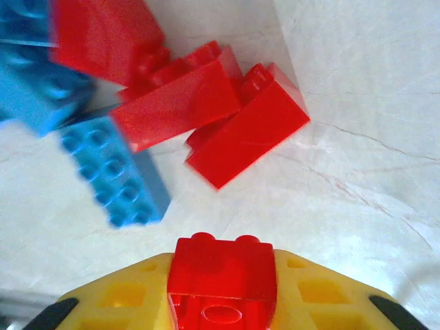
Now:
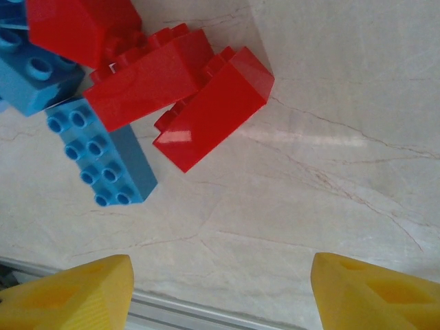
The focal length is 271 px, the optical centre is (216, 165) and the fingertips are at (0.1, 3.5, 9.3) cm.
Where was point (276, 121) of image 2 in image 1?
[300, 134]
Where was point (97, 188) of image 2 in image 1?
[113, 208]
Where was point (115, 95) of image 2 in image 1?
[149, 113]
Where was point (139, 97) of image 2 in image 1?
[176, 116]
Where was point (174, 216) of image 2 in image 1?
[187, 232]
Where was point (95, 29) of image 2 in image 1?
[130, 46]
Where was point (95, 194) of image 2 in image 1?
[110, 214]
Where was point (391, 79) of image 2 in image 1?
[412, 93]
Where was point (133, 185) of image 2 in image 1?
[153, 203]
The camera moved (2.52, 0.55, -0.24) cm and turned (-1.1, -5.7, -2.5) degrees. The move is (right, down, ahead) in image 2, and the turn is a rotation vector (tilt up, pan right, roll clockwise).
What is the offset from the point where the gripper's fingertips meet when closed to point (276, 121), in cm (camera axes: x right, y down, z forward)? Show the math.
Same point in image 1: (300, 134)
Lens distortion: small
Without the rotation = (300, 134) rotated by (1.1, 5.7, 2.5) degrees = (332, 132)
Shift in x = 332 - 276 = 56 px
Pixels from centre = 332 - 216 = 116 px
Depth = (focal length * move right - pixels from centre * move ahead) / shift = (271 * 2.52 - 116 * (-0.24)) / 56 = (682.92 - (-27.84)) / 56 = 710.76 / 56 = 12.7 cm
Right of the camera = (x - centre x) * depth / focal length = (276 - 216) * 12.7 / 271 = 2.8 cm
Down from the camera = (y - centre y) * depth / focal length = (121 - 165) * 12.7 / 271 = -2.1 cm
Offset = (right, down, depth) - fingertips = (2.8, -2.1, 12.7) - (0.1, 3.5, 9.3) = (2.7, -5.6, 3.4) cm
Between the fingers? no
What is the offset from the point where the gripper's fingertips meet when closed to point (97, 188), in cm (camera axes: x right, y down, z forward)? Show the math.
Same point in image 1: (113, 208)
Lens distortion: small
Without the rotation = (113, 208) rotated by (1.1, 5.7, 2.5) degrees = (141, 198)
Shift in x = 141 - 97 = 44 px
Pixels from centre = 141 - 216 = -75 px
Depth = (focal length * move right - pixels from centre * move ahead) / shift = (271 * 2.52 - (-75) * (-0.24)) / 44 = (682.92 - 18) / 44 = 664.92 / 44 = 15.1 cm
Right of the camera = (x - centre x) * depth / focal length = (97 - 216) * 15.1 / 271 = -6.6 cm
Down from the camera = (y - centre y) * depth / focal length = (188 - 165) * 15.1 / 271 = 1.3 cm
Offset = (right, down, depth) - fingertips = (-6.6, 1.3, 15.1) - (0.1, 3.5, 9.3) = (-6.7, -2.2, 5.8) cm
Between the fingers? no
